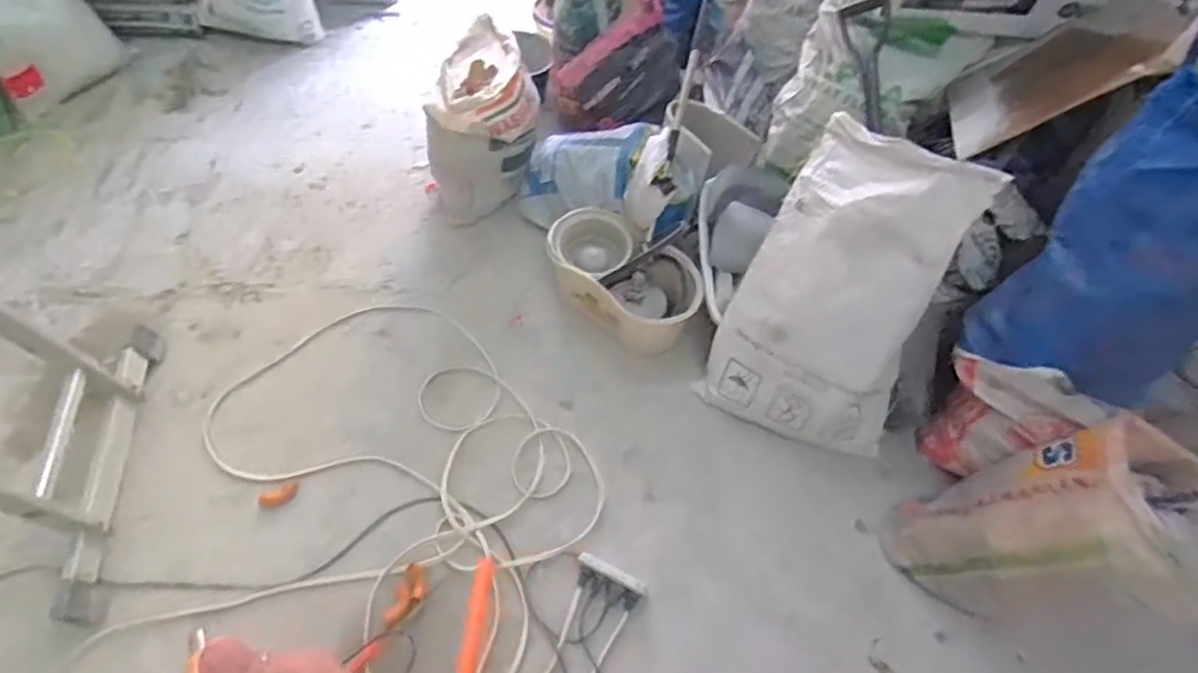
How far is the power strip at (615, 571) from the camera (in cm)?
147.1
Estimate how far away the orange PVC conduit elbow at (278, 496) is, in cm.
157.8
